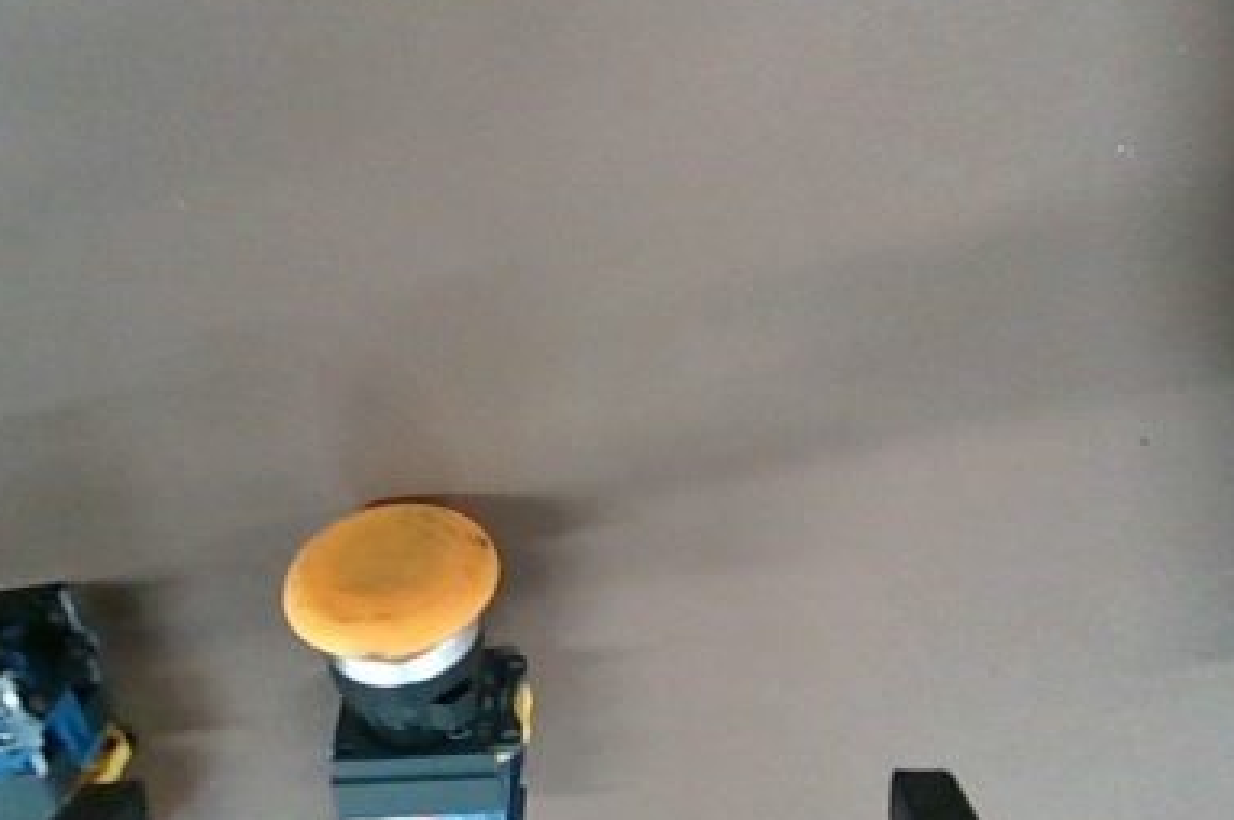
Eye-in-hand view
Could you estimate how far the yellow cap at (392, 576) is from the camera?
Roughly 8.9in from the viewpoint.

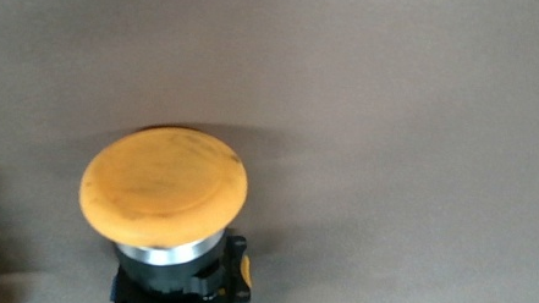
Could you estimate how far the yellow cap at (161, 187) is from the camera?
Roughly 4.2in from the viewpoint.

